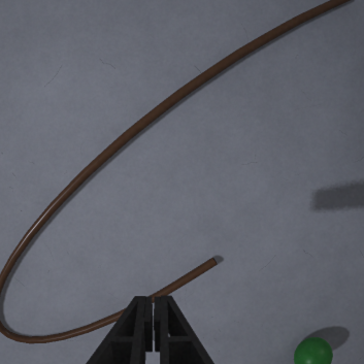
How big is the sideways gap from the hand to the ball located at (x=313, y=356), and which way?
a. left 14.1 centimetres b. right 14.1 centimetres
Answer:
b
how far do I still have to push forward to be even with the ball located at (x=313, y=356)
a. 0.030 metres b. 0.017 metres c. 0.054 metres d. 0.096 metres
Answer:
d
